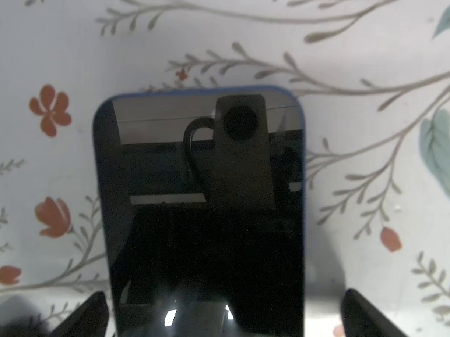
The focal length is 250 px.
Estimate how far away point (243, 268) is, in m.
0.10
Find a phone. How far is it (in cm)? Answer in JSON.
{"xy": [199, 154], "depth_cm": 9.1}
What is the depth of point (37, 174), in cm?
9.7
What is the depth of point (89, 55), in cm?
9.0
